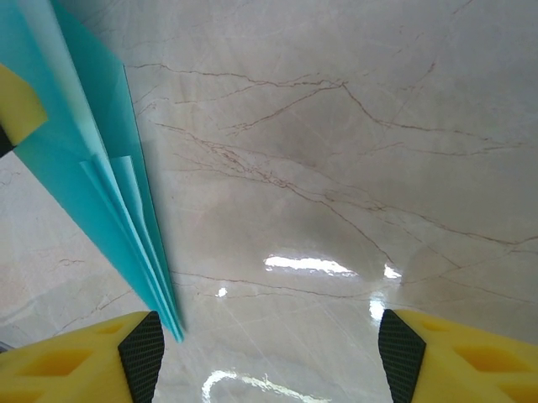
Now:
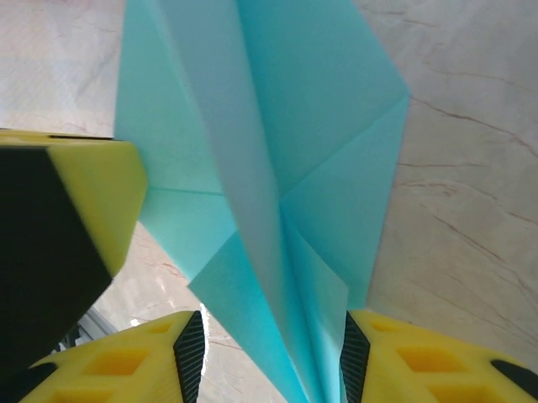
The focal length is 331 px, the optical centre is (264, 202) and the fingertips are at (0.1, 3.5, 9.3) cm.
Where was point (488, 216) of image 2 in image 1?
[169, 109]
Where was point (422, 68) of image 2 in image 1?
[123, 50]
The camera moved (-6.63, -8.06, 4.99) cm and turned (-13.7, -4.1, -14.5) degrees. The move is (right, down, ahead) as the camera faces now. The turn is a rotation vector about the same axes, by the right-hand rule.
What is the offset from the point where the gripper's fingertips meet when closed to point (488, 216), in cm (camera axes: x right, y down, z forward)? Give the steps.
Same point in image 1: (169, 109)
Lens distortion: small
Without the rotation = (169, 109) rotated by (13.7, 4.1, 14.5) degrees = (224, -2)
Shift in x = 224 - 488 = -264 px
Pixels from centre = 224 - 264 = -40 px
Depth = (focal length * move right - pixels from centre * move ahead) / shift = (331 * (-6.63) - (-40) * 4.99) / (-264) = (-2194.53 - (-199.6)) / (-264) = -1994.93 / (-264) = 7.6 cm
Right of the camera = (x - centre x) * depth / focal length = (488 - 264) * 7.6 / 331 = 5.1 cm
Down from the camera = (y - centre y) * depth / focal length = (216 - 202) * 7.6 / 331 = 0.3 cm
Offset = (right, down, depth) - fingertips = (5.1, 0.3, 7.6) - (0.1, 3.5, 9.3) = (5.0, -3.2, -1.7) cm
Between the fingers? no
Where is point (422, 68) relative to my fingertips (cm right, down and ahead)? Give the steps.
Same point in image 1: (123, 50)
Lens distortion: small
Without the rotation = (123, 50) rotated by (13.7, 4.1, 14.5) degrees = (188, -88)
Shift in x = 188 - 422 = -234 px
Pixels from centre = 188 - 264 = -76 px
Depth = (focal length * move right - pixels from centre * move ahead) / shift = (331 * (-6.63) - (-76) * 4.99) / (-234) = (-2194.53 - (-379.24)) / (-234) = -1815.29 / (-234) = 7.8 cm
Right of the camera = (x - centre x) * depth / focal length = (422 - 264) * 7.8 / 331 = 3.7 cm
Down from the camera = (y - centre y) * depth / focal length = (68 - 202) * 7.8 / 331 = -3.2 cm
Offset = (right, down, depth) - fingertips = (3.7, -3.2, 7.8) - (0.1, 3.5, 9.3) = (3.6, -6.7, -1.5) cm
Between the fingers? no
